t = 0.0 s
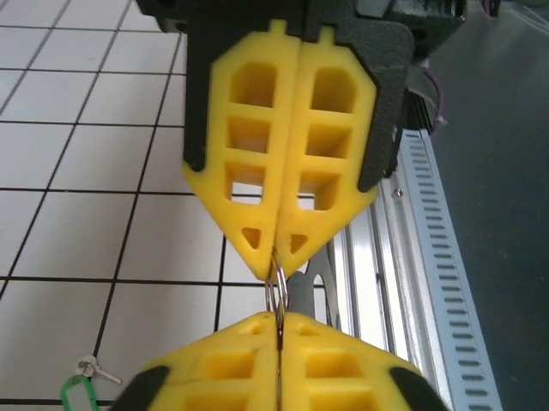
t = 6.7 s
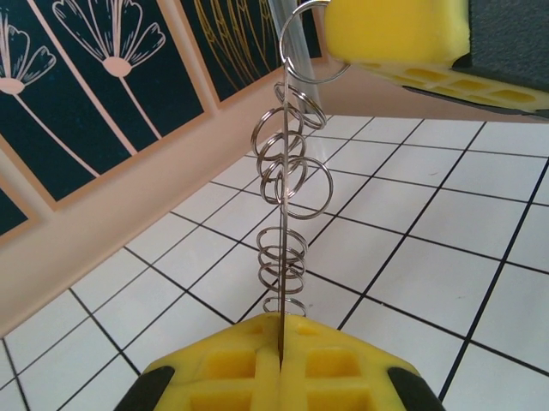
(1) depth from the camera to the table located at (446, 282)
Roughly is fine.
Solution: About 33 cm.
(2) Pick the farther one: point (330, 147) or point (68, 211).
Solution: Point (330, 147).
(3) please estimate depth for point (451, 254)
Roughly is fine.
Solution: About 36 cm.
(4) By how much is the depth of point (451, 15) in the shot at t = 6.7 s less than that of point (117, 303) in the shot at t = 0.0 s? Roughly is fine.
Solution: 23 cm.
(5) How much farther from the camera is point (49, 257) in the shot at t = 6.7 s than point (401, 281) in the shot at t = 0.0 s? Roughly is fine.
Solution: 20 cm.
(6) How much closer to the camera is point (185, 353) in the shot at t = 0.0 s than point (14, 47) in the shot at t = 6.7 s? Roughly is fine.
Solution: 38 cm.
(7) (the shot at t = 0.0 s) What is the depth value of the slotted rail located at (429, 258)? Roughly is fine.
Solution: About 34 cm.
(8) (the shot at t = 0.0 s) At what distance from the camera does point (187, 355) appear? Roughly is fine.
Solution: About 7 cm.
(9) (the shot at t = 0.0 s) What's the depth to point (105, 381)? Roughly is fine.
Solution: About 27 cm.
